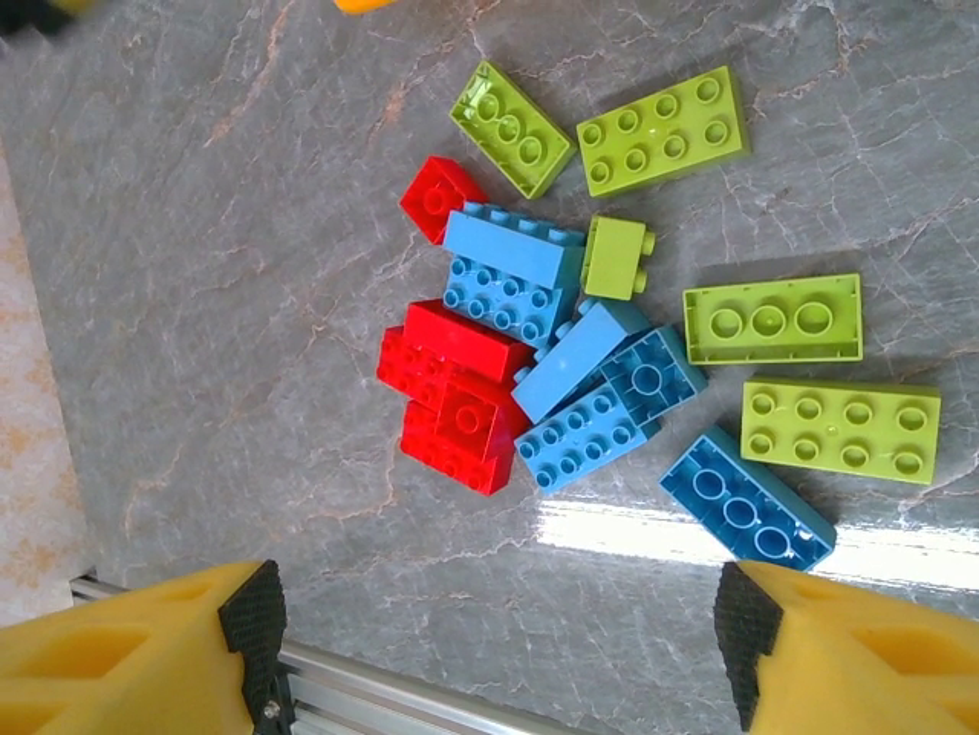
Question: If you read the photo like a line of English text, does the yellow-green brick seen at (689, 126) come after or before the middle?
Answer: after

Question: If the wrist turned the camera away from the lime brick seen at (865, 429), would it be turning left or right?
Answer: left

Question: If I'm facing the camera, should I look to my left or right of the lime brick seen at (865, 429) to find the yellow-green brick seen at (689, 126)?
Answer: right

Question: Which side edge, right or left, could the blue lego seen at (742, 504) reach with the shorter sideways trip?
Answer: right

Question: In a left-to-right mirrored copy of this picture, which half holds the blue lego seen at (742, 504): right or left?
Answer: left

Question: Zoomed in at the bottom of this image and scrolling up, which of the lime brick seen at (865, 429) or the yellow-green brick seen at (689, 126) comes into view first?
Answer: the lime brick

